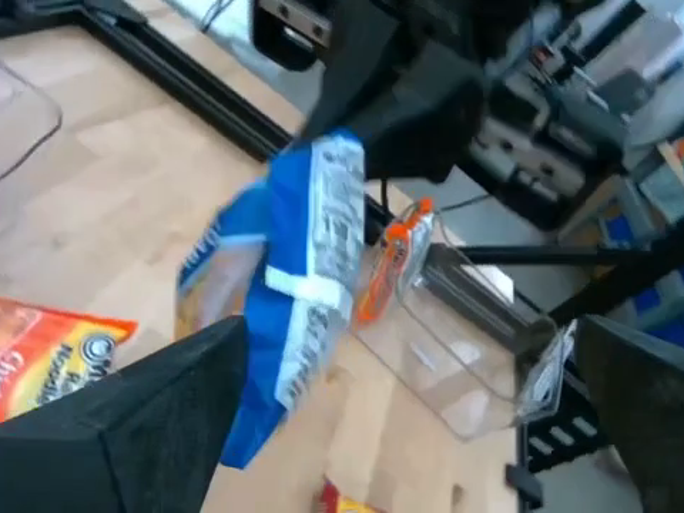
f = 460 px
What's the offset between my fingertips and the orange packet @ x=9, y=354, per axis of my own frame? 0.232 m to the left; 0.093 m down; 0.144 m forward.
